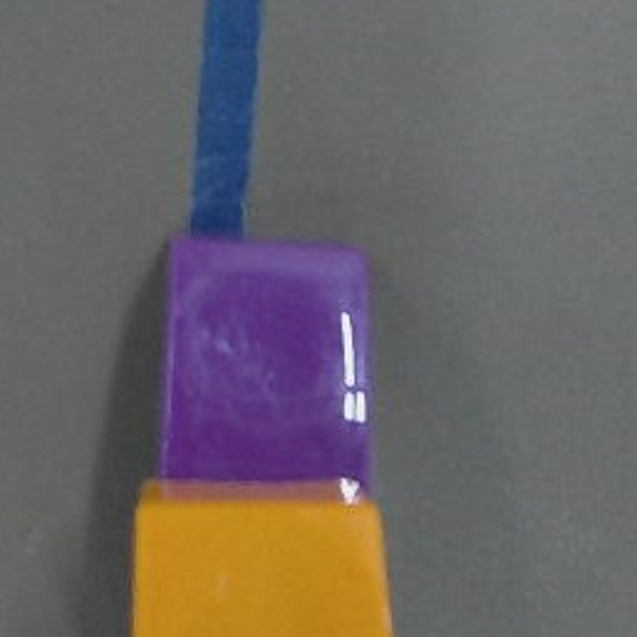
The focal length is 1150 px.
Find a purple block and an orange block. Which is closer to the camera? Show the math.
Purple block: at (268, 318), depth ≈ 17.9 cm
Orange block: at (263, 620), depth ≈ 14.5 cm
Compare the depths: 14.5 < 17.9
Answer: orange block
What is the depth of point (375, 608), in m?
0.15
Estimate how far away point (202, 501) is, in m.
0.15
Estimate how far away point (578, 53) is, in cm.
19.8
